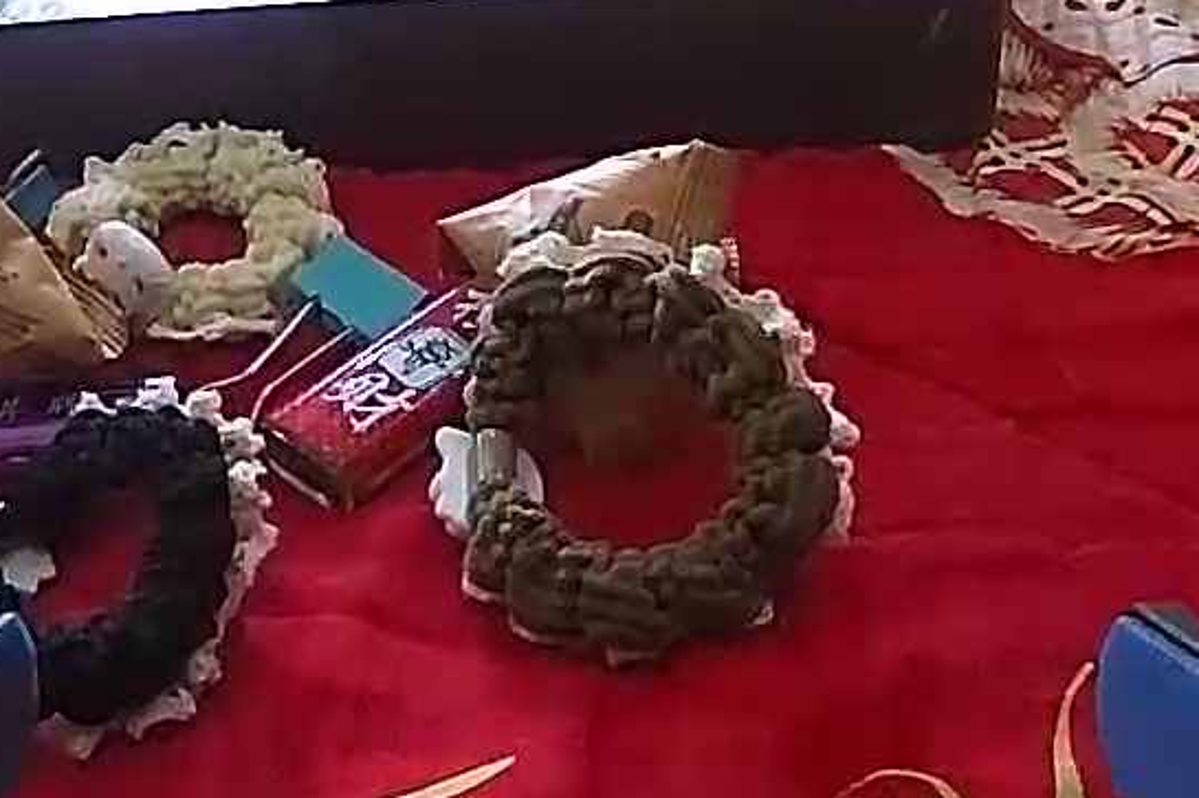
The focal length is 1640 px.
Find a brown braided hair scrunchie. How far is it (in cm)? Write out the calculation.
Pixel: (601, 601)
Edge pixels: (654, 258), (654, 658)
Span in the image = 658 - 258 = 400 px
Actual span ≈ 6.4 cm
Distance = focal length * actual span / span in the image = 1640 * 6.4 / 400 = 26.2 cm
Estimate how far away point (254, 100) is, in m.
0.371
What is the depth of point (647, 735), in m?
0.231
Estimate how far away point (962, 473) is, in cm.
27.6
